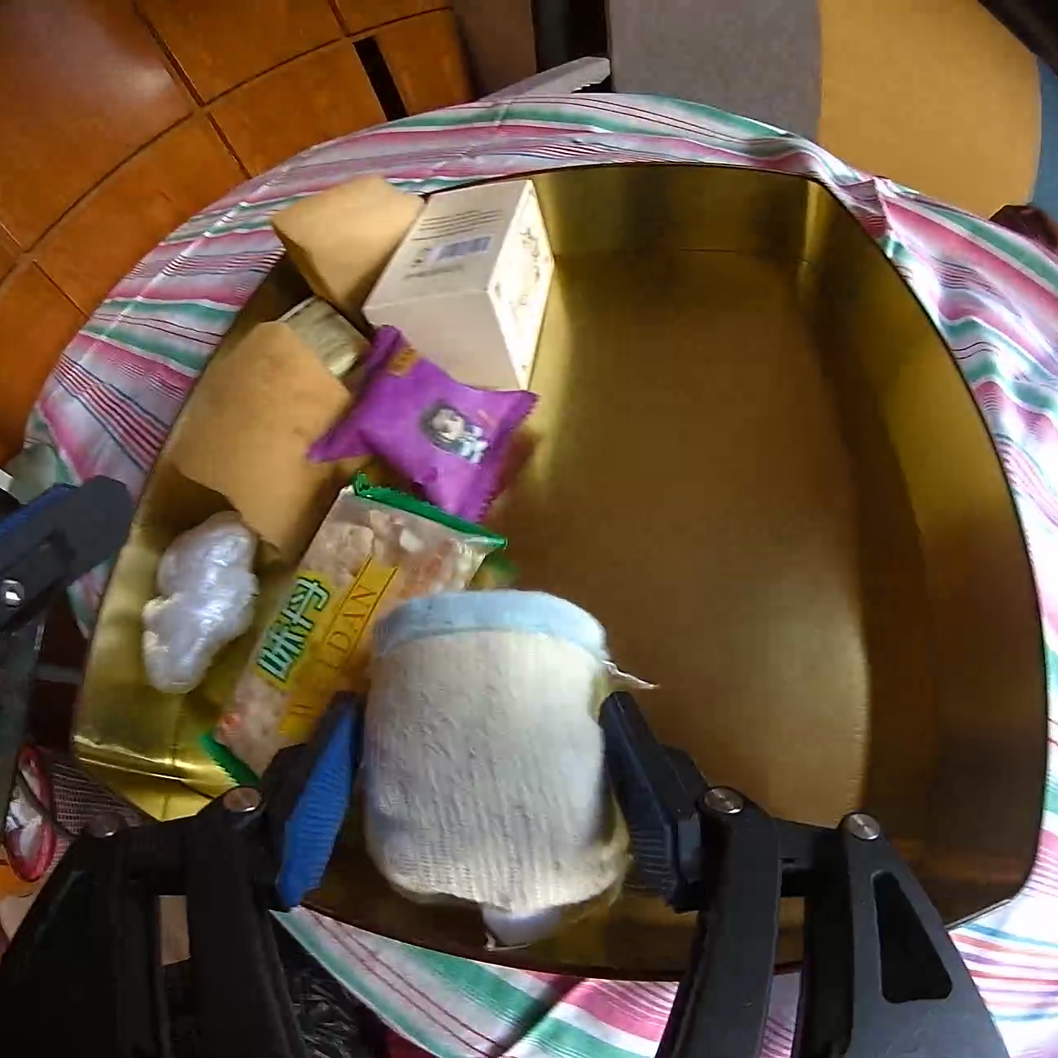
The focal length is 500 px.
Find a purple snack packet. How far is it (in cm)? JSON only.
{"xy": [443, 431], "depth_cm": 14.8}
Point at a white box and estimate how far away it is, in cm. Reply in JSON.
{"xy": [466, 281], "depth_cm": 14.4}
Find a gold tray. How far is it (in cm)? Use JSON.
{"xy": [760, 475], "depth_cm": 14.7}
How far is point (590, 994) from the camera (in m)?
0.099
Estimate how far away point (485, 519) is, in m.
0.169
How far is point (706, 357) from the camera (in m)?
0.171
